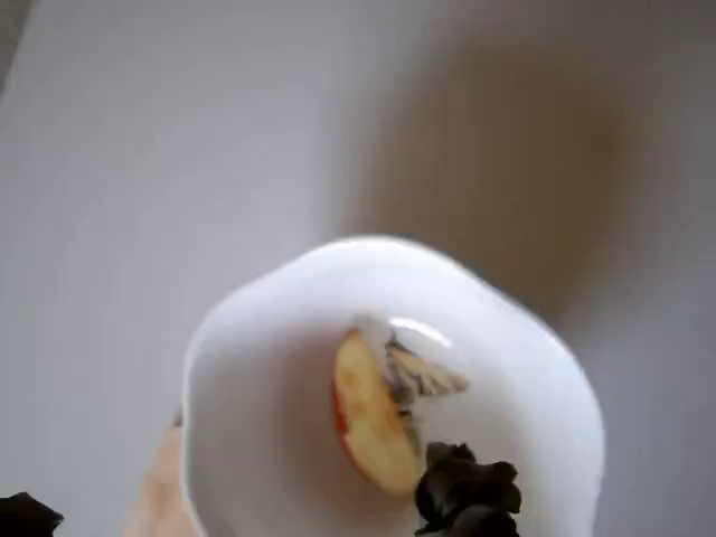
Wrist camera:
lens-to-surface at (486, 179) distance: 17 cm
more remote of the surface at (31, 463) and the surface at (143, 149): The surface at (31, 463)
more distant: the surface at (605, 168) or the surface at (121, 345): The surface at (121, 345)
